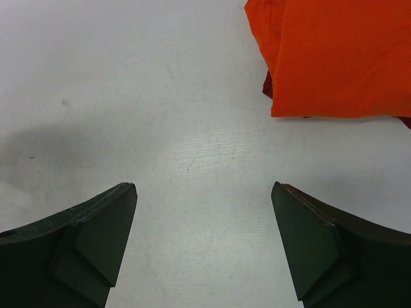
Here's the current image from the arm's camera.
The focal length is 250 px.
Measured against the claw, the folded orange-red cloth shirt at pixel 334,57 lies right.
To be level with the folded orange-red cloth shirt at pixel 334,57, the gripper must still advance 7.4 inches.
